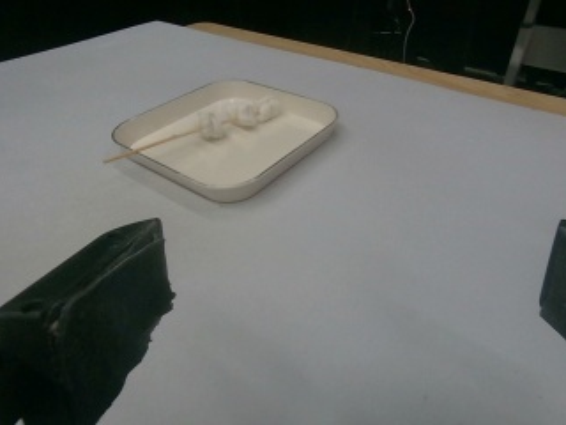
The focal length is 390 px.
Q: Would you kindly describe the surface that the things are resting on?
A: They are on a table with a plain, pale covering and a wooden edge.
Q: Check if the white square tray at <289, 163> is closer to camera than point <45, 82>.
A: Yes.
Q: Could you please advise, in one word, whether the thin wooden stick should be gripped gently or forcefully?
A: Gently
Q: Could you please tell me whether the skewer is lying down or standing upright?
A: The skewer is lying down, with one end sticking out over the rim.
